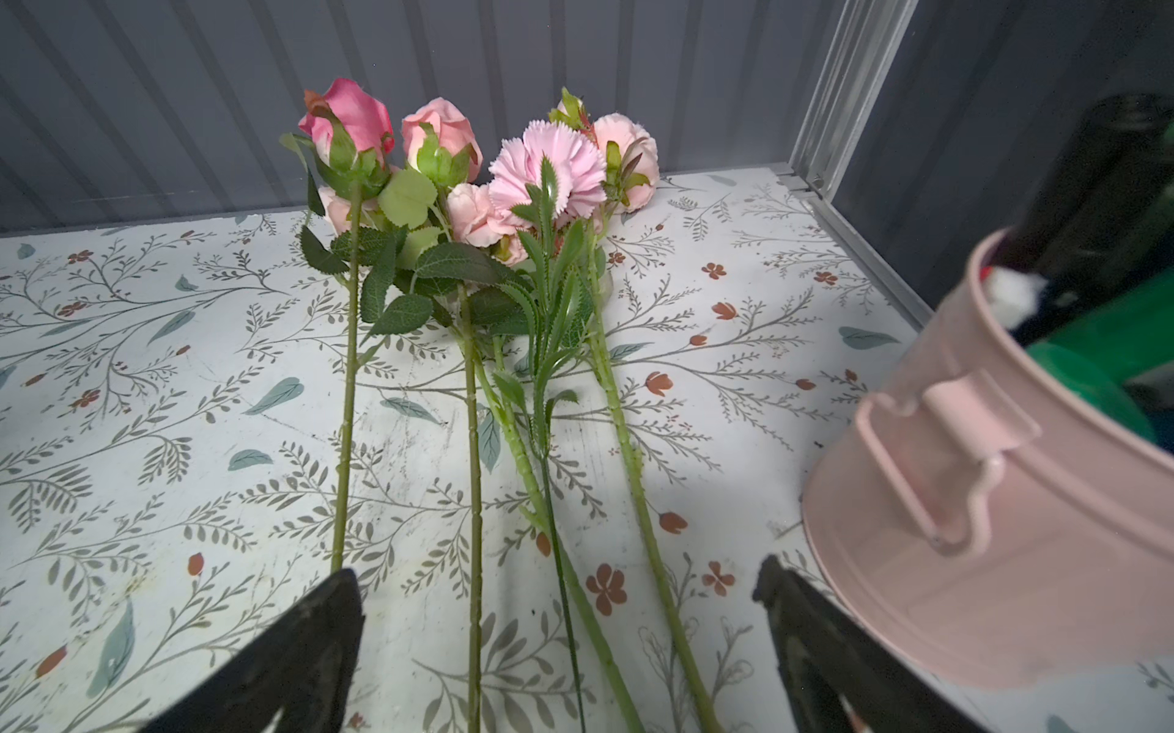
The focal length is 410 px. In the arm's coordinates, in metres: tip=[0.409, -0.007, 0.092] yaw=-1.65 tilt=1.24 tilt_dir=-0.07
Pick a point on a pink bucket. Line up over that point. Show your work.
Pink bucket: pixel (952, 507)
Spot straight below the gripper: (576, 668)
Offset right in the picture ≈ 0.103 m
Offset up in the picture ≈ 0.021 m
Picture right, in the arm's axes = (cos(yaw), sin(yaw)) = (cos(-1.65), sin(-1.65)) = (-0.079, -0.997)
Picture up, in the arm's axes = (-sin(yaw), cos(yaw)) = (0.997, -0.079)
Move = offset right × picture right + offset up × picture up = 0.103 × (-0.079, -0.997) + 0.021 × (0.997, -0.079) = (0.013, -0.104) m
New position = tip + move = (0.409, -0.007) + (0.013, -0.104) = (0.422, -0.111) m
Distance to move = √(0.013² + (-0.104)²) = 0.105 m
Lined up before moving (within 0.02 m)? 0.105 ≥ 0.02, so no
